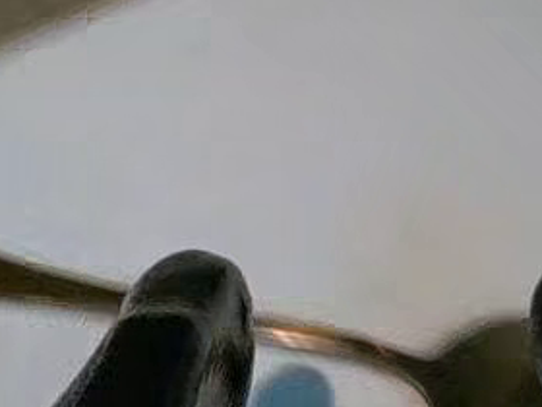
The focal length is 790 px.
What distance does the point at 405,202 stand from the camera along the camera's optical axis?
0.195 metres

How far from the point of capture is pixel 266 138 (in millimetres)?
211

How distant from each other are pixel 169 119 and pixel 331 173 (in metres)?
0.047

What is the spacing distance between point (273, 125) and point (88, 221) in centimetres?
6.0

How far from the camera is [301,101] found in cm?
22.7

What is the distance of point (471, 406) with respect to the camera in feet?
0.483

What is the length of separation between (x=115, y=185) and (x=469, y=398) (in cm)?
9.7

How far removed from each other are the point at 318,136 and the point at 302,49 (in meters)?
0.047

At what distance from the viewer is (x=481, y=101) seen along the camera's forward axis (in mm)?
234

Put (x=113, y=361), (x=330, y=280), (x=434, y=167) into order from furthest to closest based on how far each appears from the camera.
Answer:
(x=434, y=167) > (x=330, y=280) > (x=113, y=361)

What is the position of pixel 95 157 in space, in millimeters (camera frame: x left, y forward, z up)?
(43, 201, 11)

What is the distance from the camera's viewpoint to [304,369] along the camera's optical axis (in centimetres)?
15.3

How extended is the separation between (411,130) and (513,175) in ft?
0.102

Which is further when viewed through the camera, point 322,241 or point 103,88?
point 103,88

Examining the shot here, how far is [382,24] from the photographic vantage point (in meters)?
0.267

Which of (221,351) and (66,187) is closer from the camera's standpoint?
(221,351)

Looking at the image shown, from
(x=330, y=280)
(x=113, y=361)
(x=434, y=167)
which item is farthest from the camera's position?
(x=434, y=167)

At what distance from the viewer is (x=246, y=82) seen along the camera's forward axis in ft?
0.764

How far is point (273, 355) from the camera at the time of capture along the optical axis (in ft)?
0.508

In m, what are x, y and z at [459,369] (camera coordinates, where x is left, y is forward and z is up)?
(-0.038, 0.154, -0.033)

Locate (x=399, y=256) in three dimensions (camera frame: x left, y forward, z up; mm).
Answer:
(-30, 179, -12)

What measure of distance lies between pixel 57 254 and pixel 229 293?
0.086 meters

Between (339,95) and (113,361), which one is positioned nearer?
(113,361)
